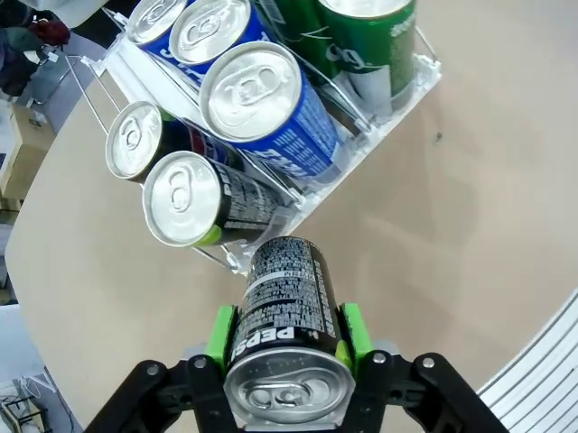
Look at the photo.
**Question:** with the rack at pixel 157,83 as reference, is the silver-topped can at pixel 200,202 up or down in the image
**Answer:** down

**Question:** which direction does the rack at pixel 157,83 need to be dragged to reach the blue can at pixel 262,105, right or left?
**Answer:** right

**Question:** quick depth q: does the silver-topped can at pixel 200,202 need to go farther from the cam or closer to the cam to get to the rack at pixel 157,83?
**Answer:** farther

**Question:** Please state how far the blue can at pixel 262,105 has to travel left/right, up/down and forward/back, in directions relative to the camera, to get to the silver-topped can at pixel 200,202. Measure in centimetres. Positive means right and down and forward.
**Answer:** [-4, 4, 3]

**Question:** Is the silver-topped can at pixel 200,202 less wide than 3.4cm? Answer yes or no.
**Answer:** no

